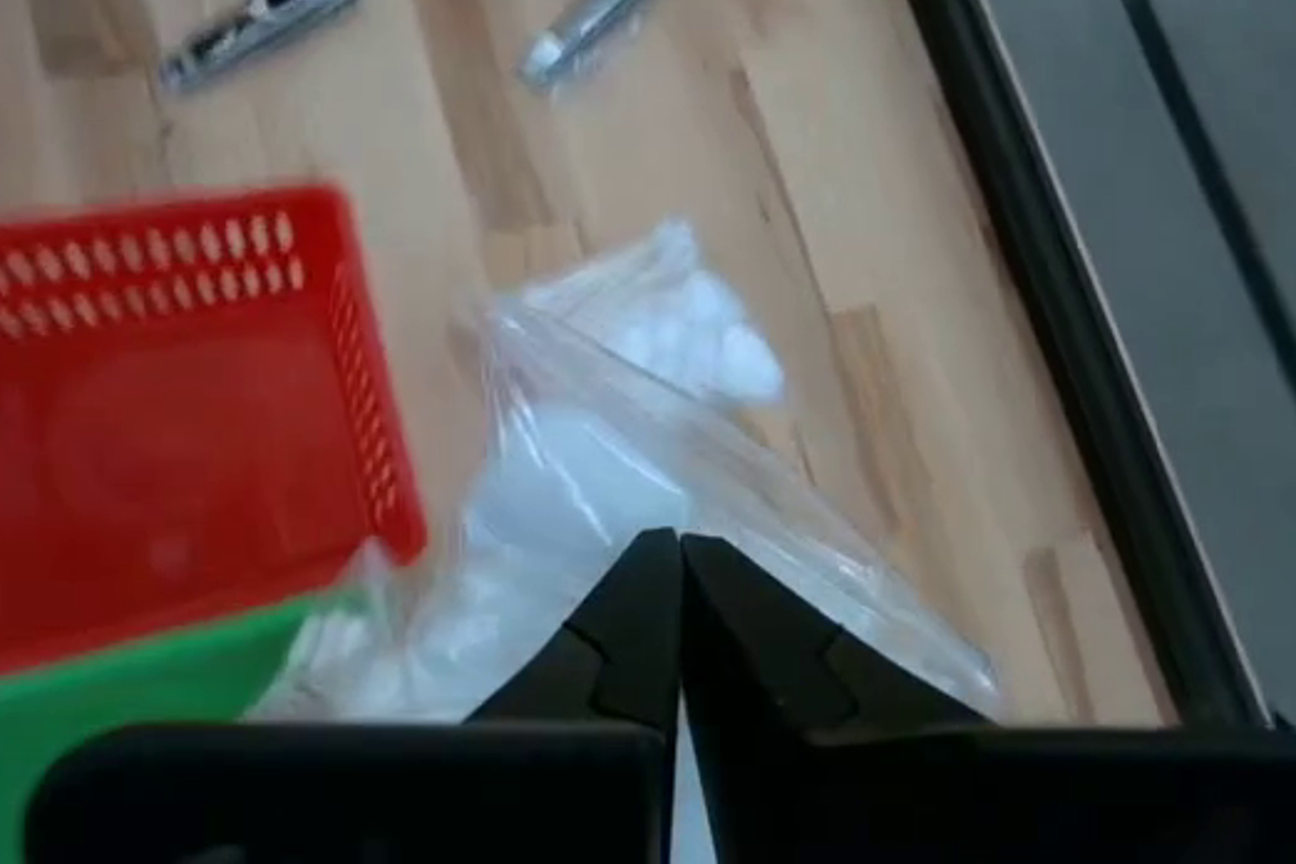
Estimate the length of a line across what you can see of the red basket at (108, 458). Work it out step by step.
Physical span ≈ 11.1 cm
Edges: (36, 224), (119, 638)
Span in pixels = sqrt((119 - 36)^2 + (638 - 224)^2) = 422 px
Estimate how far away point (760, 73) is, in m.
0.35
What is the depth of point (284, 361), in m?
0.27
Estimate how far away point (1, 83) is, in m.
0.27
